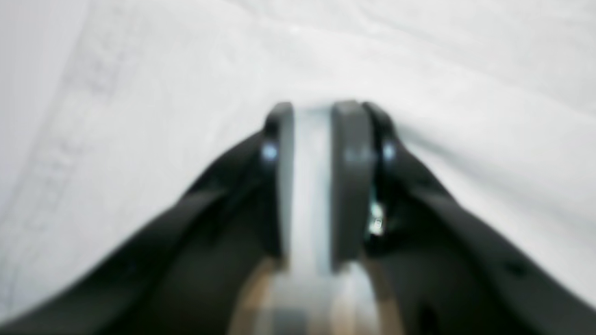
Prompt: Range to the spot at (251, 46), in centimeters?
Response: around 12.8 centimeters

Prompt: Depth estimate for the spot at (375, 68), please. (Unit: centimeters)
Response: around 11.7 centimeters

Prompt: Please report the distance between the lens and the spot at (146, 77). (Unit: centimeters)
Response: around 13.6 centimeters

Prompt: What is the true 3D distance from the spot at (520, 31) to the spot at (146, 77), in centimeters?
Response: around 12.5 centimeters

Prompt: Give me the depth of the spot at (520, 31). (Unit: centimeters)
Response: around 10.4 centimeters

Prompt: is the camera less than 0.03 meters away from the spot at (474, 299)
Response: no

